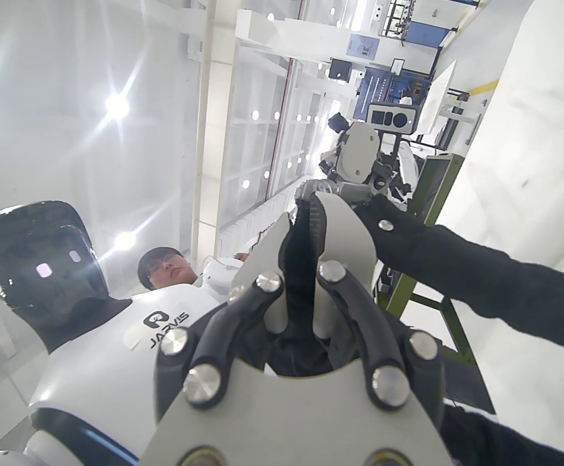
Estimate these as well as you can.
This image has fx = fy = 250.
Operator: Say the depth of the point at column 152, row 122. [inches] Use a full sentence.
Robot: The z-distance from the camera to the point at column 152, row 122 is 137.6 inches.
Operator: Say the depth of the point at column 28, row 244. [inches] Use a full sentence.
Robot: The z-distance from the camera to the point at column 28, row 244 is 15.5 inches.
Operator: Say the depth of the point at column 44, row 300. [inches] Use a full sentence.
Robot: The z-distance from the camera to the point at column 44, row 300 is 16.0 inches.
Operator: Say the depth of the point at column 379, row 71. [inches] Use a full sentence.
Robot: The z-distance from the camera to the point at column 379, row 71 is 154.5 inches.
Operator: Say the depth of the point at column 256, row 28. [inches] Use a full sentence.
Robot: The z-distance from the camera to the point at column 256, row 28 is 141.6 inches.
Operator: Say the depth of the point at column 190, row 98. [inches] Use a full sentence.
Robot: The z-distance from the camera to the point at column 190, row 98 is 151.1 inches.
